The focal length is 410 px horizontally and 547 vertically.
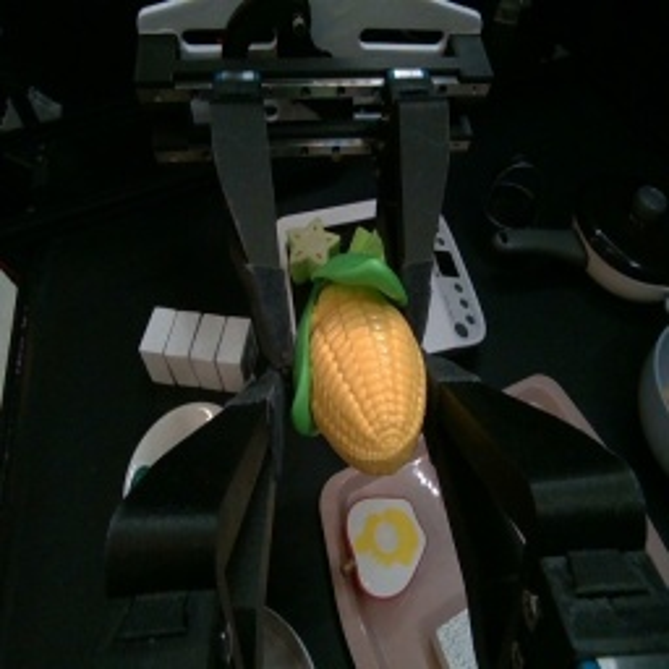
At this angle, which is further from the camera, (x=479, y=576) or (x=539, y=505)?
(x=479, y=576)

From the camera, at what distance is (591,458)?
79 millimetres

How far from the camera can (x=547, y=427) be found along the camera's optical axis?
0.299 ft

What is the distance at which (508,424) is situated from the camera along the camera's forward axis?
0.094 meters

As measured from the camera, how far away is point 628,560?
0.072 metres

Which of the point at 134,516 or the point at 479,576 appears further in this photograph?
the point at 479,576

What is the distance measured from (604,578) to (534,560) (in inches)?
0.43

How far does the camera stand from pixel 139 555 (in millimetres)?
70

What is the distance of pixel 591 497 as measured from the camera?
7.2 centimetres

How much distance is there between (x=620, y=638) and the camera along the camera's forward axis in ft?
0.209

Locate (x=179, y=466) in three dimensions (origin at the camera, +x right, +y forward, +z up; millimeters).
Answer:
(-33, 85, -21)

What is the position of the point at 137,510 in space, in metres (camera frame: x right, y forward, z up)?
(-0.036, 0.073, -0.024)

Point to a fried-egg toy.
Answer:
(385, 537)

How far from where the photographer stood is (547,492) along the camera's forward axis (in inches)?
2.88
